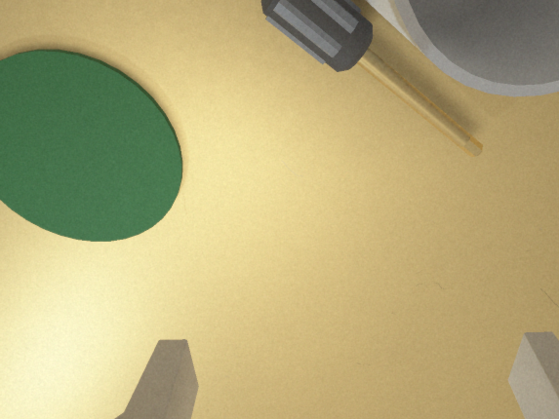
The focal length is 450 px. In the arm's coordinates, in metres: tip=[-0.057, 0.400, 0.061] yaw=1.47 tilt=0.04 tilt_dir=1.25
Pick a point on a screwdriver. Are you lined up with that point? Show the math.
Screwdriver: pixel (348, 46)
Going straight down, the gripper lands at: (320, 153)
Error right in the picture ≈ 0.010 m
Error up in the picture ≈ 0.057 m
Picture right, in the arm's axes = (cos(yaw), sin(yaw)) = (cos(1.47), sin(1.47)) = (0.101, 0.995)
Picture up, in the arm's axes = (-sin(yaw), cos(yaw)) = (-0.995, 0.101)
Move = error right · picture right + error up · picture up = 0.010 · (0.101, 0.995) + 0.057 · (-0.995, 0.101) = (-0.056, 0.016) m
Goal = tip + move = (-0.057, 0.400) + (-0.056, 0.016) = (-0.113, 0.416) m
Length of the move = √((-0.056)² + 0.016²) = 0.058 m
Lined up (within 0.02 m)? 0.058 ≥ 0.02, so no
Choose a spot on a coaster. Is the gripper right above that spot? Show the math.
Coaster: pixel (84, 147)
Going straight down, the gripper lands at: (320, 153)
Error right in the picture ≈ -0.116 m
Error up in the picture ≈ 0.010 m
Picture right, in the arm's axes = (cos(yaw), sin(yaw)) = (cos(1.47), sin(1.47)) = (0.101, 0.995)
Picture up, in the arm's axes = (-sin(yaw), cos(yaw)) = (-0.995, 0.101)
Move = error right · picture right + error up · picture up = -0.116 · (0.101, 0.995) + 0.010 · (-0.995, 0.101) = (-0.022, -0.114) m
Goal = tip + move = (-0.057, 0.400) + (-0.022, -0.114) = (-0.079, 0.286) m
Length of the move = √((-0.022)² + (-0.114)²) = 0.116 m
Lined up (within 0.02 m)? 0.116 ≥ 0.02, so no
